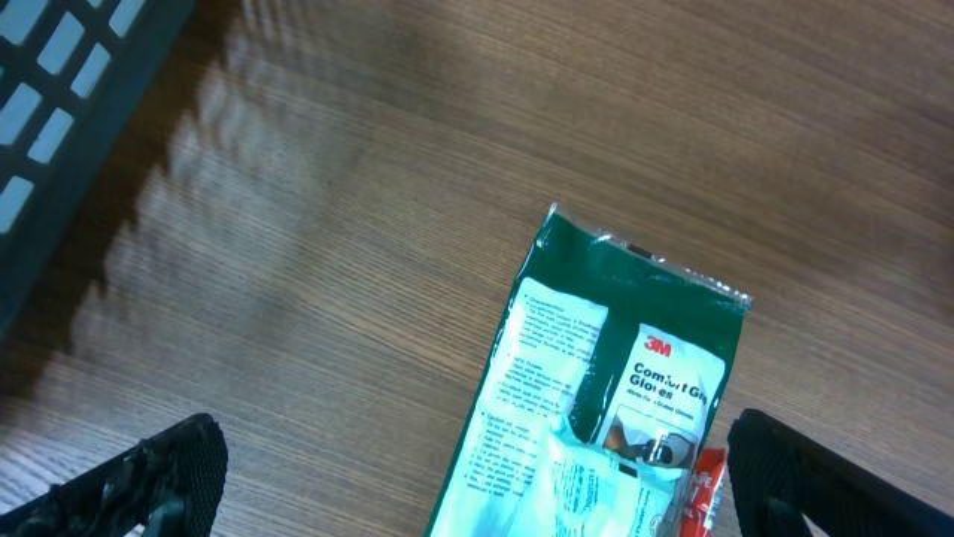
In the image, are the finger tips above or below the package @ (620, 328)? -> below
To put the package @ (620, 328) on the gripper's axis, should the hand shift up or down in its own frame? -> down
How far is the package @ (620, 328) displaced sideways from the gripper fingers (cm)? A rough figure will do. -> right by 8 cm
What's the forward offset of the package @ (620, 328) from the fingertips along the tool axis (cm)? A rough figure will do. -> 16 cm
